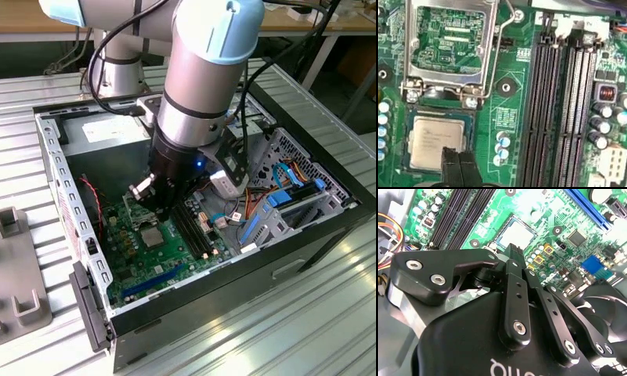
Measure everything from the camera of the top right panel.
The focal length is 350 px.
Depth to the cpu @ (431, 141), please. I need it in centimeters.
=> 20.8 centimeters.
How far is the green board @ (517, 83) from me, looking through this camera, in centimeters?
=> 21.6 centimeters.
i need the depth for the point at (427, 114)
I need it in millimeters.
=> 209 millimeters.
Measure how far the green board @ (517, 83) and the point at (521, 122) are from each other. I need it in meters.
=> 0.024 meters.
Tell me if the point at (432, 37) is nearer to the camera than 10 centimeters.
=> No.
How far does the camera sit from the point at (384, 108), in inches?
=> 7.9 inches.
